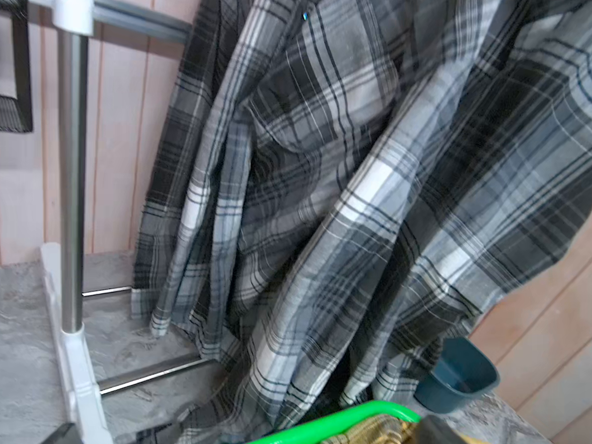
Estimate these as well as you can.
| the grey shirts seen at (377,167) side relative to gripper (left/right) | right |
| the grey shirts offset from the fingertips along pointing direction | 7.5 in |
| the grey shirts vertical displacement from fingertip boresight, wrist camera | 0.7 in up |
